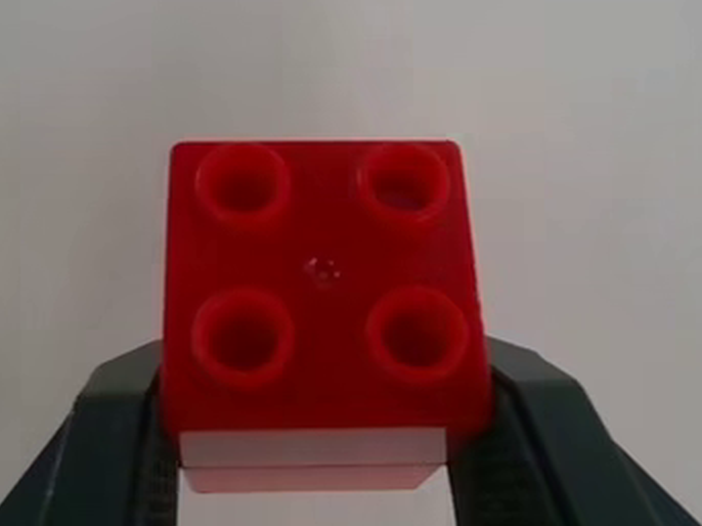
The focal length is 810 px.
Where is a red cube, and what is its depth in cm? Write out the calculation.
Pixel: (320, 281)
Endpoints: (166, 287), (475, 287)
Size in the image = 475 - 166 = 309 px
True size ~ 3.1 cm
Distance = focal length * true size / size in the image = 810 * 3.1 / 309 = 8.1 cm
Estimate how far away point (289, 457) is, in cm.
8.6
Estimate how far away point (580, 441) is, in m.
0.068
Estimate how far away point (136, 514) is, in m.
0.064
